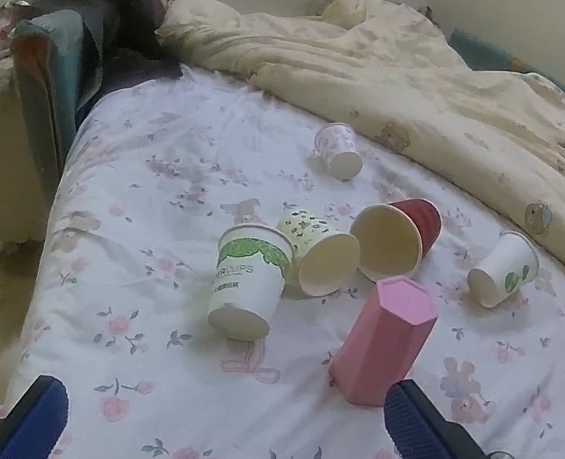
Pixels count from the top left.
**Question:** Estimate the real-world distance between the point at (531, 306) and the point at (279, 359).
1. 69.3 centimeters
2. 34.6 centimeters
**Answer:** 2. 34.6 centimeters

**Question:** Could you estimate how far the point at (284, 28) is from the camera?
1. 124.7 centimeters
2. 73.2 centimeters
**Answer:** 1. 124.7 centimeters

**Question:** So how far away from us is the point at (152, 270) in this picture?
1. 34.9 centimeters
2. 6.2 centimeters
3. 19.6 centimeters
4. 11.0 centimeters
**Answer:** 1. 34.9 centimeters

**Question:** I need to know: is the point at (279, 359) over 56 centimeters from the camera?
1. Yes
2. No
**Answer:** 2. No

